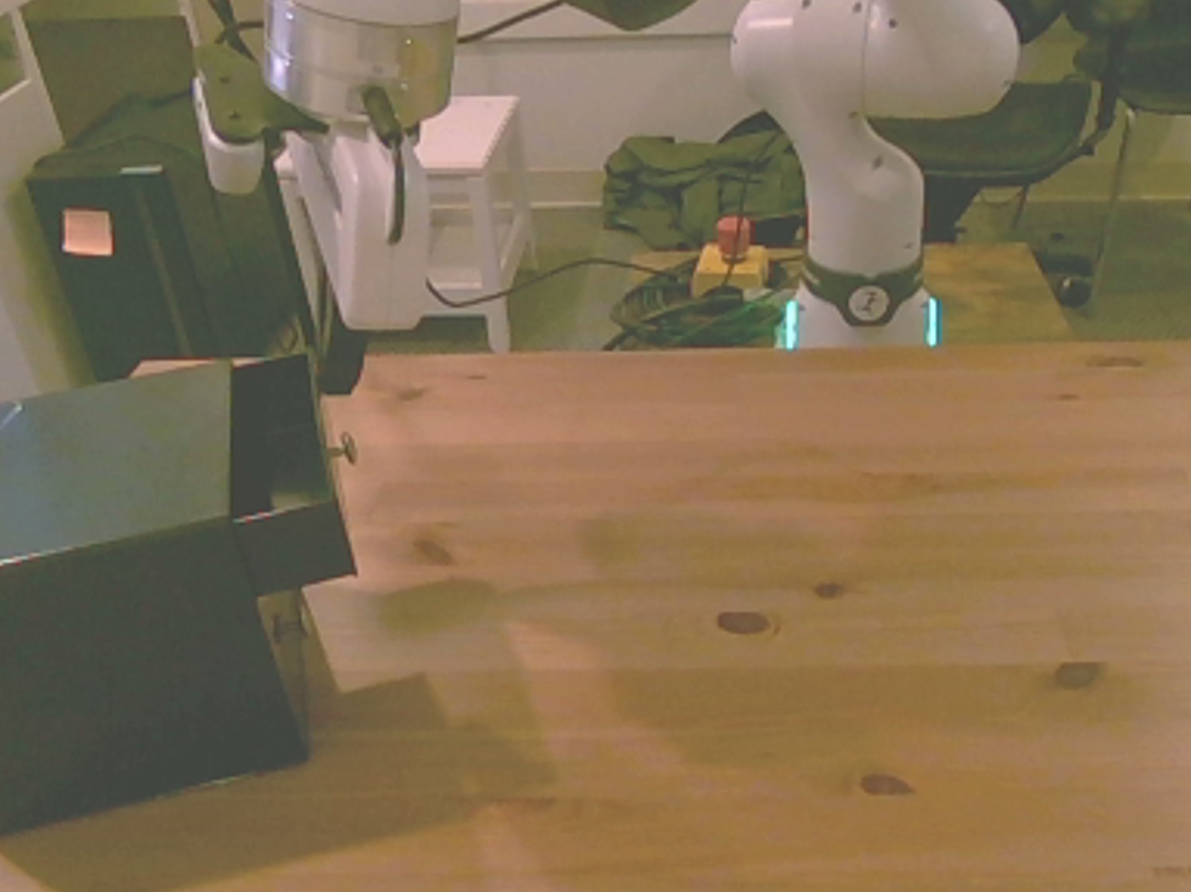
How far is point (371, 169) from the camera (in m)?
0.52
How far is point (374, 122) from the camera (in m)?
0.53
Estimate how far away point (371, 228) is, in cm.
52.4
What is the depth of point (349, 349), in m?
0.65
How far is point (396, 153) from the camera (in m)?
0.51
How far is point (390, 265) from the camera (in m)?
0.54
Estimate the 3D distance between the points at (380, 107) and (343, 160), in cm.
2.9
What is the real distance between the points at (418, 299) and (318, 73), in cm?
10.8
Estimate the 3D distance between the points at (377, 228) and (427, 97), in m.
0.08
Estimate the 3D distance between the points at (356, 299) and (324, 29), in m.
0.12
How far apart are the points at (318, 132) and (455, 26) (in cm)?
8.1
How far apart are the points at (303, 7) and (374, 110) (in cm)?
5.3
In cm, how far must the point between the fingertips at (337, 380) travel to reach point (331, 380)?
1.1
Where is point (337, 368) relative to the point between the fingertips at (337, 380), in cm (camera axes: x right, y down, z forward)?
0.5, -0.6, -1.6
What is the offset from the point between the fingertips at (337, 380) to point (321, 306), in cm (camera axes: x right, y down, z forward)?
0.2, -3.8, -3.4
